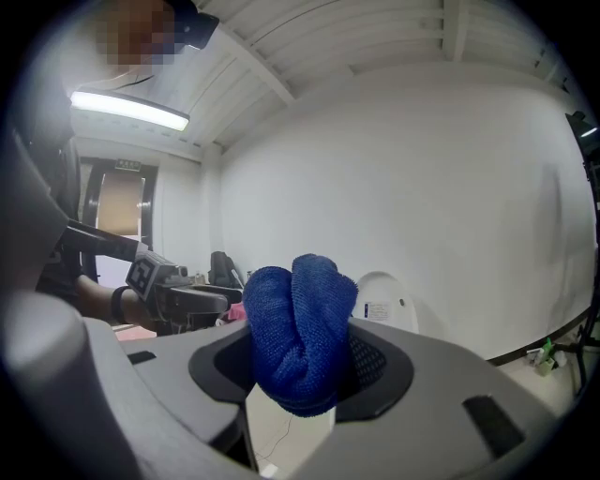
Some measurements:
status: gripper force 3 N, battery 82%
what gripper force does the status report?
The reported gripper force is 3 N.

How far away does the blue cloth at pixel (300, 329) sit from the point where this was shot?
0.07 meters or so.

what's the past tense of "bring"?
Brought

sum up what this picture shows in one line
A wide-angle gripper view of a folded blue cloth held between the jaws in a white-walled room.

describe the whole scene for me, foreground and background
A grey gripper with black pads holds a bunched-up blue cloth in front of a fisheye camera. A person with a blurred face is on the left, next to another gripper-like device. Behind them is a plain white wall, with a door and a lit ceiling light on the left.

